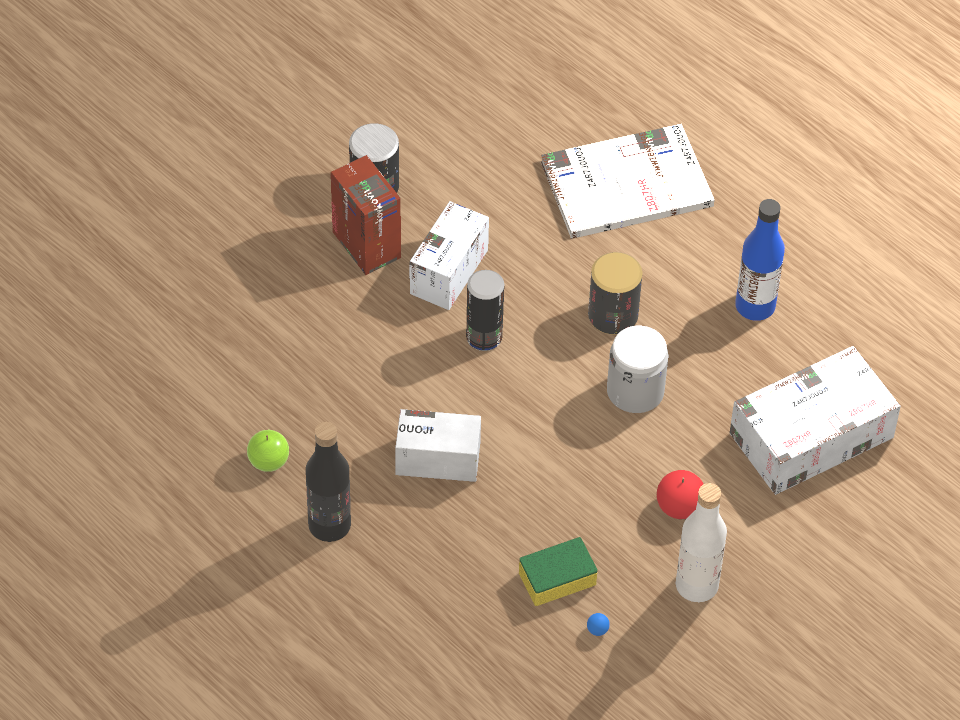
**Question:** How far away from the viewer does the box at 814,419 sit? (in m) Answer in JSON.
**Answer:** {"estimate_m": 4.4}

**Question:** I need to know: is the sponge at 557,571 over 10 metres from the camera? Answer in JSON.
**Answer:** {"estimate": false}

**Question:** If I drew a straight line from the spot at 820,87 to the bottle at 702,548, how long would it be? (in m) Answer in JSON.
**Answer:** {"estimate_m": 1.0}

